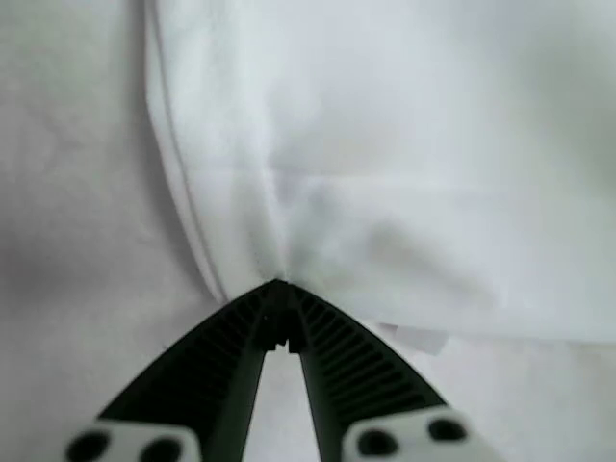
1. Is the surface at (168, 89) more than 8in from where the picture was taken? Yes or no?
no
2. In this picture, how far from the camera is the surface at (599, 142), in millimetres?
approximately 113mm
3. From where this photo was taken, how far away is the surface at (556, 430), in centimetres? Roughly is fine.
approximately 14cm
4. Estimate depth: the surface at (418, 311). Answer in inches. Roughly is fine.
approximately 5in
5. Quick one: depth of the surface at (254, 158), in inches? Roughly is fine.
approximately 5in
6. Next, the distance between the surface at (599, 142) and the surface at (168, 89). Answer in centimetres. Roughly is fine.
approximately 11cm
